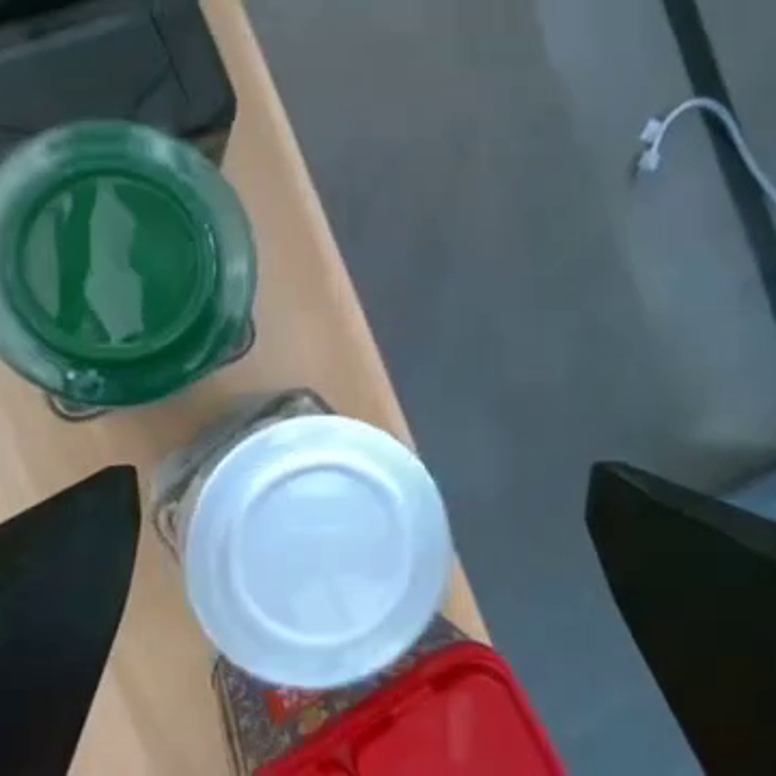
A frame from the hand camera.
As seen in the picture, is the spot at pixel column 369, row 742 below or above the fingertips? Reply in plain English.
The spot at pixel column 369, row 742 appears below the fingertips in the picture.
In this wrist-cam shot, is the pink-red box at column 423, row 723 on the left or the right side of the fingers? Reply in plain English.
Right, I think.
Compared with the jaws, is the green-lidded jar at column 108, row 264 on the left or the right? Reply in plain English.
Going by the photo, left.
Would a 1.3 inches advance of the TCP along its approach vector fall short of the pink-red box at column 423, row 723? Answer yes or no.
No
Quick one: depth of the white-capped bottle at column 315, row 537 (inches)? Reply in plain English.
Depth: 4.4 inches.
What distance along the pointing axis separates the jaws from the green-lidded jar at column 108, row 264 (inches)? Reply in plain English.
The green-lidded jar at column 108, row 264 is 0.4 inches ahead.
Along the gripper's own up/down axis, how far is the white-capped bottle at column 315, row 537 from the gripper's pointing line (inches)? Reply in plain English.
Around 0.3 inches down, I think.
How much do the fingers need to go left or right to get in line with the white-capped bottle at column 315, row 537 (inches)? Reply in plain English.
It comes to 0.3 inches left.
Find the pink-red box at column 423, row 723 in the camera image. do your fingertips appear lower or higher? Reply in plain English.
The fingertips are higher in the camera image.
